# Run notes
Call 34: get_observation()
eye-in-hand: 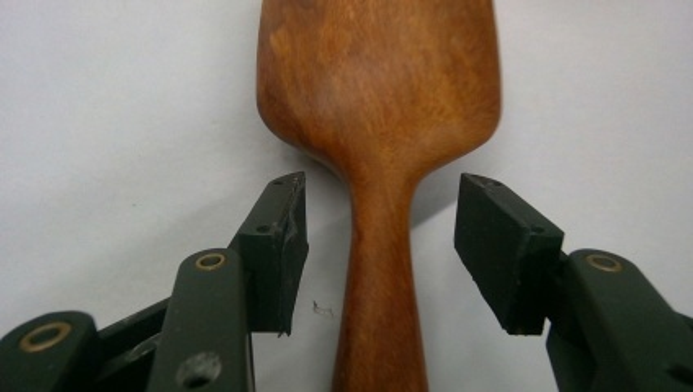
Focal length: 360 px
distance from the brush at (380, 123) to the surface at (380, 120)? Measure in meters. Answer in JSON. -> {"value_m": 0.001}
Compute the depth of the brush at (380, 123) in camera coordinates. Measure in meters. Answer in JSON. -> {"value_m": 0.103}
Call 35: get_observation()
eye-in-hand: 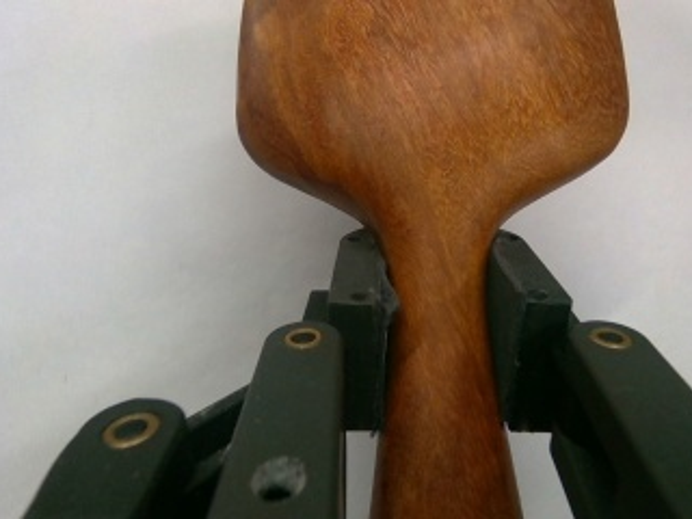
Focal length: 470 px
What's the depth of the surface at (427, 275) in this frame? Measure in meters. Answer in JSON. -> {"value_m": 0.087}
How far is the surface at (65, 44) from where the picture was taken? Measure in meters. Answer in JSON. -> {"value_m": 0.230}
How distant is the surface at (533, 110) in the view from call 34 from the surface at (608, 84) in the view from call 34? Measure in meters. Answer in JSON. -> {"value_m": 0.047}
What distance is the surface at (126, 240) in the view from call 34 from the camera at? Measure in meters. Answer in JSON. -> {"value_m": 0.130}
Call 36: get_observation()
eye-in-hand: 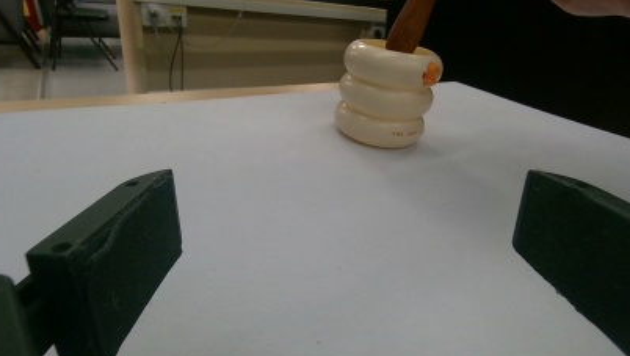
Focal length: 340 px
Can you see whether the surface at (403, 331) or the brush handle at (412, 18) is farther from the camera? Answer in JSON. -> {"value": "brush handle at (412, 18)"}
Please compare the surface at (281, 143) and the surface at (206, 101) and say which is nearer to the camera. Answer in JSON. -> {"value": "surface at (281, 143)"}
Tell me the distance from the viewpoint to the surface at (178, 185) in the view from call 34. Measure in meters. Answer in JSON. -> {"value_m": 0.140}
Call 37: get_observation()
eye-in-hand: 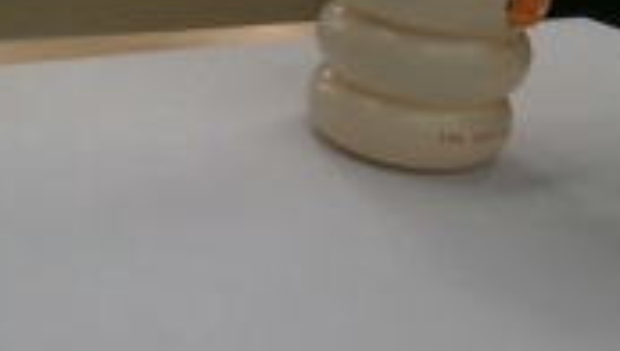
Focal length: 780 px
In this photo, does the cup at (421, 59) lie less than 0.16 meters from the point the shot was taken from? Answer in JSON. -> {"value": false}
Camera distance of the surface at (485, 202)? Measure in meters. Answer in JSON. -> {"value_m": 0.361}
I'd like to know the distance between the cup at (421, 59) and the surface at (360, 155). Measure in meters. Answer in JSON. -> {"value_m": 0.061}
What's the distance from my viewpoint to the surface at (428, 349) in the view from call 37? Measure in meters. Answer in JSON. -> {"value_m": 0.253}
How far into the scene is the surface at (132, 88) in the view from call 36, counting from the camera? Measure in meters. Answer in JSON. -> {"value_m": 1.736}
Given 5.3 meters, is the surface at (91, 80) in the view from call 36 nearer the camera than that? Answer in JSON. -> {"value": true}
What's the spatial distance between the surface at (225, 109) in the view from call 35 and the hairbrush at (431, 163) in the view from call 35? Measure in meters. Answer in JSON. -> {"value_m": 0.141}
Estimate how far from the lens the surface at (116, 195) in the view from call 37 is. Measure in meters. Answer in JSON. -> {"value_m": 0.315}
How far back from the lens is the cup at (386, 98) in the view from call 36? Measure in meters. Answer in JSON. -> {"value_m": 0.340}
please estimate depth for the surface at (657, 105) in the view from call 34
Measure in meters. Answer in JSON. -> {"value_m": 0.171}
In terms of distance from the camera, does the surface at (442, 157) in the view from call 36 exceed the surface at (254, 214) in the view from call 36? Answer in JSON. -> {"value": true}
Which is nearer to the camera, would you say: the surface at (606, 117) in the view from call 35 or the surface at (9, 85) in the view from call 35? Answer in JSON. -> {"value": "surface at (606, 117) in the view from call 35"}
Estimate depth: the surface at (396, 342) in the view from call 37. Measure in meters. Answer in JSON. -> {"value_m": 0.253}
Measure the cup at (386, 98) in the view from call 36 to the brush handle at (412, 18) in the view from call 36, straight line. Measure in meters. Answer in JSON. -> {"value_m": 0.082}
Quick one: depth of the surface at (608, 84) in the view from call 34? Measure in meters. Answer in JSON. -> {"value_m": 0.175}
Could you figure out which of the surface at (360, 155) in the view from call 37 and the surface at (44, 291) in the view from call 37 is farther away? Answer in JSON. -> {"value": "surface at (360, 155) in the view from call 37"}
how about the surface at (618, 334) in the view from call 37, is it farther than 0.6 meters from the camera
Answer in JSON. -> {"value": false}
